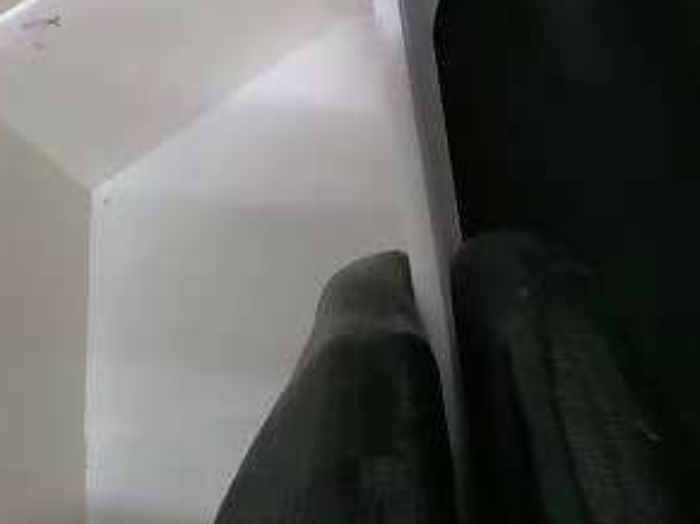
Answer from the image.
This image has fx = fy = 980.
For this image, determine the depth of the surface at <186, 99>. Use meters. 0.158 meters
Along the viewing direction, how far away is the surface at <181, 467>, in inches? 5.4 inches
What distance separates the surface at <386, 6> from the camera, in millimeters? 111 millimeters
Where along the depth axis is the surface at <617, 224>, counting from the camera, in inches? 5.2 inches
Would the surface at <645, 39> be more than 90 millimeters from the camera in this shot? yes
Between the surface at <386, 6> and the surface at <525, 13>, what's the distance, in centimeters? 4.7 centimeters
